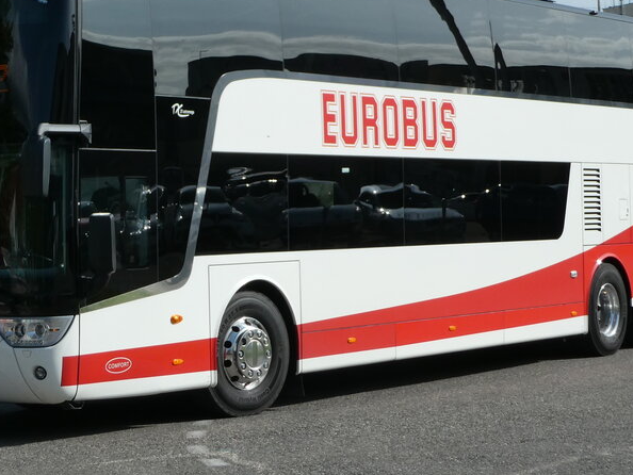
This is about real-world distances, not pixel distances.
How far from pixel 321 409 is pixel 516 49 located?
4.99 meters

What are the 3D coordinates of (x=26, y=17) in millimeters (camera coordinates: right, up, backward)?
(-2047, 1550, -10697)

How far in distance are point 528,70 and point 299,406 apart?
4.88 m

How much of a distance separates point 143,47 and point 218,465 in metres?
3.27

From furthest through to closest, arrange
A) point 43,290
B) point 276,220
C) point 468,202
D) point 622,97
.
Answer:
1. point 622,97
2. point 468,202
3. point 276,220
4. point 43,290

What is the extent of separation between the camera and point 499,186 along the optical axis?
50.5ft

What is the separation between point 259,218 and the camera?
40.5 ft

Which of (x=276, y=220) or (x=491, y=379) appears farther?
(x=491, y=379)

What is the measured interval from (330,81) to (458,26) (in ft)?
7.75

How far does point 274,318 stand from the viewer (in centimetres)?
1245

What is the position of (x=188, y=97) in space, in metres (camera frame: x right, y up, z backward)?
(-0.97, 1.06, -11.58)

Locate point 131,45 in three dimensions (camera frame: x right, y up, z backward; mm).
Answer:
(-1346, 1399, -11078)

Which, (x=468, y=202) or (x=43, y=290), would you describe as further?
(x=468, y=202)

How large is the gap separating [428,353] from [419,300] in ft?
1.88

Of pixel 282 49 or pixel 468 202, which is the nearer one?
pixel 282 49

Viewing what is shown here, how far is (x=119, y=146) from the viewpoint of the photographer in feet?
35.9

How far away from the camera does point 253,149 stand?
1222 centimetres

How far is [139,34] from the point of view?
1115 centimetres

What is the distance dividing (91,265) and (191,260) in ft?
3.77

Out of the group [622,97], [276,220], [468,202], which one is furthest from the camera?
[622,97]

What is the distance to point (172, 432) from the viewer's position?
11.3m

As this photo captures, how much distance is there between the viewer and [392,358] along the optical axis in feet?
45.8

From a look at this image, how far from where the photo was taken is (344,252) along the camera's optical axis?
522 inches
